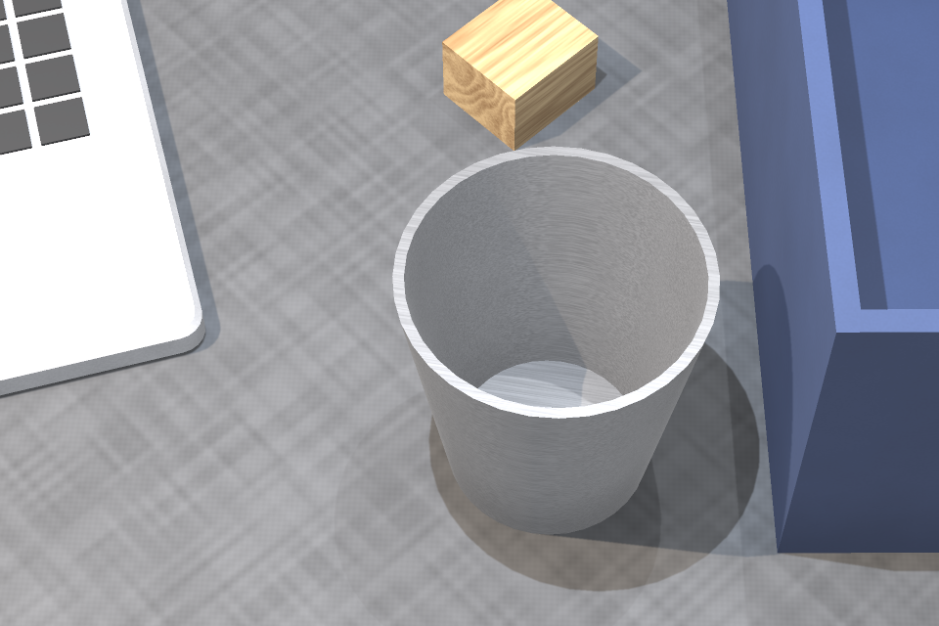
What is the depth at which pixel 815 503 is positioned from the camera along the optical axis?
56.4 cm

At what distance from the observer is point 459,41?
661 millimetres

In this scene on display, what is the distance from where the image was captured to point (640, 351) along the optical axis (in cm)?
59.5

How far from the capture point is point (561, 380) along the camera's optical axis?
2.026ft

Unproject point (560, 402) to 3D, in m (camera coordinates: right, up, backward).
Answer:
(0.028, -0.027, -0.613)

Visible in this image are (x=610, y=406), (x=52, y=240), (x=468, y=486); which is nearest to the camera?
(x=610, y=406)

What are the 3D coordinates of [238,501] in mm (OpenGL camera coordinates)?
(-69, -56, -601)

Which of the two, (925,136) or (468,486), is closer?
(468,486)

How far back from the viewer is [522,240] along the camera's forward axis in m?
0.580

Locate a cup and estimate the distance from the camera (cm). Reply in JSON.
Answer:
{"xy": [554, 327], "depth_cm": 61.0}

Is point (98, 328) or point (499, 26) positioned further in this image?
point (499, 26)

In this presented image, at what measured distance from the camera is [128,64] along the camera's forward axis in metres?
0.677

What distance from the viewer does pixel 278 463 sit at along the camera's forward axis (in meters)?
0.607

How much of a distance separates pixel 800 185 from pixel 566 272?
80mm

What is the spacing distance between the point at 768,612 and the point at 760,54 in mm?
170

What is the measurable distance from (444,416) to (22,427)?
0.479ft

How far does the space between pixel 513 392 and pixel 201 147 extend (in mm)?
141

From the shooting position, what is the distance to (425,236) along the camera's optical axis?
21.64 inches
